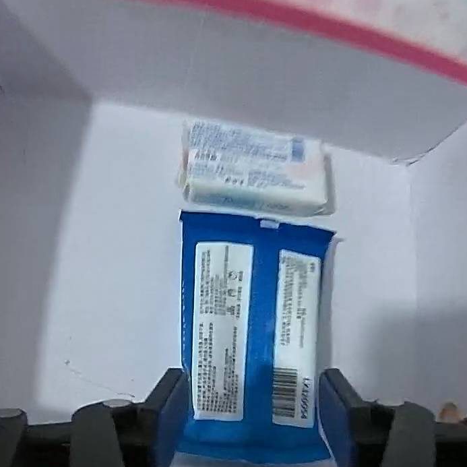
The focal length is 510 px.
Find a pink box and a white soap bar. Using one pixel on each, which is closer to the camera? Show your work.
Pink box: pixel (5, 263), depth ≈ 24.7 cm
White soap bar: pixel (248, 168), depth ≈ 27.4 cm
Compare the depths: 24.7 < 27.4
Closer: pink box
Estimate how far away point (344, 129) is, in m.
0.297
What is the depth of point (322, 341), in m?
0.278
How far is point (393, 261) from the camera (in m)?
0.305
